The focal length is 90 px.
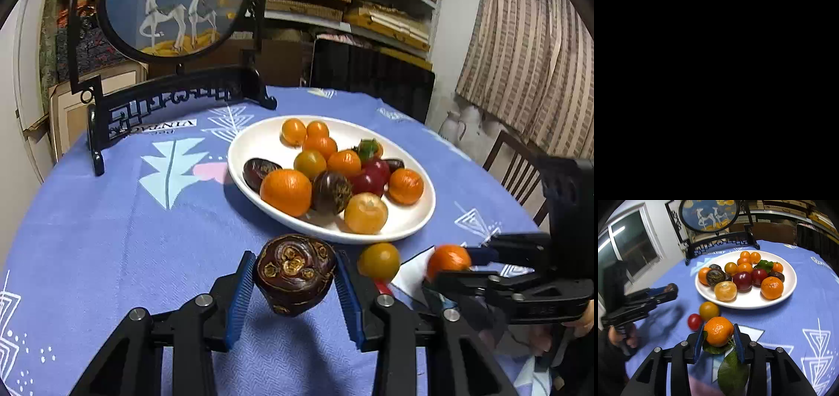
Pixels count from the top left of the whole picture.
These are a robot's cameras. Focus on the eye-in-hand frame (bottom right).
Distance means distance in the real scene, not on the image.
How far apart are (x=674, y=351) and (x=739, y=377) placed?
6.8cm

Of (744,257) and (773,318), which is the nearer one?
(773,318)

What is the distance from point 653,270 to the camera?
3.280 feet

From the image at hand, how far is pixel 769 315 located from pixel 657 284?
458 millimetres

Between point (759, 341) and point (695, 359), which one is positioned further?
point (759, 341)

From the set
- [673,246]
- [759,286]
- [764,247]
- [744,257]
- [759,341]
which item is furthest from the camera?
[673,246]

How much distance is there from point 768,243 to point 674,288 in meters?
0.601

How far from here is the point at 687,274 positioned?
0.345 metres

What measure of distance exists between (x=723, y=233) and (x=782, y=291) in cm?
125.1

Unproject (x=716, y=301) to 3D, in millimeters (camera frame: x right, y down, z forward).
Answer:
(-4, -2, 153)

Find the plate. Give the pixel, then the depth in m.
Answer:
(792,284), 0.141 m

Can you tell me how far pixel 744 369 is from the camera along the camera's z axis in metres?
0.076

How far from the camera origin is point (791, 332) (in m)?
0.115

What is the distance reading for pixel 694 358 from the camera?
0.063m

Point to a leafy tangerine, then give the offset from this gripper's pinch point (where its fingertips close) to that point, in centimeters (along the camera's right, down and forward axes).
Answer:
(718, 331), offset (-0.2, -0.1, -1.9)

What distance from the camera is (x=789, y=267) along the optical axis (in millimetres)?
179

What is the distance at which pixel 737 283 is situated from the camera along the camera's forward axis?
0.587 feet

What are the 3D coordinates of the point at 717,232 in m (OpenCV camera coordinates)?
(-0.011, -0.364, 0.382)

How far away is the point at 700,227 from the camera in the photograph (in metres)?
0.355
